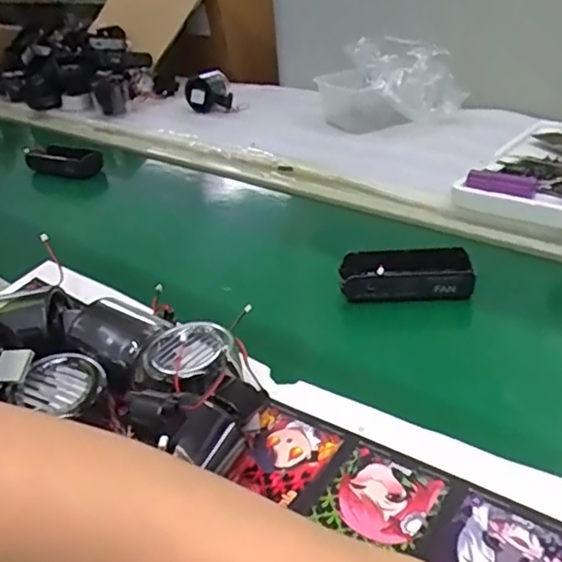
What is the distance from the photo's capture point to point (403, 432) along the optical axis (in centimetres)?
34.7

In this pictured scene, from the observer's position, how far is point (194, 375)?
0.33 m

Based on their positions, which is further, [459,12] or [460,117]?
[459,12]

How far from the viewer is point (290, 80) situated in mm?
1026

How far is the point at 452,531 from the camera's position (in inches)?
11.44

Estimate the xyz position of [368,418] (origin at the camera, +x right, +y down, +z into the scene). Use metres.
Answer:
(0.054, 0.084, 0.359)

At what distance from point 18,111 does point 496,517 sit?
3.486 feet

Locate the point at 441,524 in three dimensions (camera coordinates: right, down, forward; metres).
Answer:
(0.080, 0.122, 0.295)

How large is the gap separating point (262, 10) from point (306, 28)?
189 mm

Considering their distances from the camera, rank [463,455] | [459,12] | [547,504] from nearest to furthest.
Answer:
[547,504] < [463,455] < [459,12]

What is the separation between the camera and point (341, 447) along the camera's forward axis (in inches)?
13.54

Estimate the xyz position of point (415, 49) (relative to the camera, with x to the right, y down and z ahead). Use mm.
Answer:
(177, -304, 774)

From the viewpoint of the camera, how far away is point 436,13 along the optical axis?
3.661 ft

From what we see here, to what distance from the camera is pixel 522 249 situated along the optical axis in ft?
1.78

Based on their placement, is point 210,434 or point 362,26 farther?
point 362,26

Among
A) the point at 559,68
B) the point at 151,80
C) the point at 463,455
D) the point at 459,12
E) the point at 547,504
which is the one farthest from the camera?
the point at 559,68

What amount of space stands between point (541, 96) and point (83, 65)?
97.6cm

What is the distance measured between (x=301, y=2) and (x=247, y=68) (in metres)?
0.26

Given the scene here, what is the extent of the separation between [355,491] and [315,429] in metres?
0.05

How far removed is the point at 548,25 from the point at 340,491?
1.25m

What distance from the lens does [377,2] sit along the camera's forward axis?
40.20 inches

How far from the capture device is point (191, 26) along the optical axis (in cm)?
103.7

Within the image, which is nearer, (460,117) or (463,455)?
(463,455)
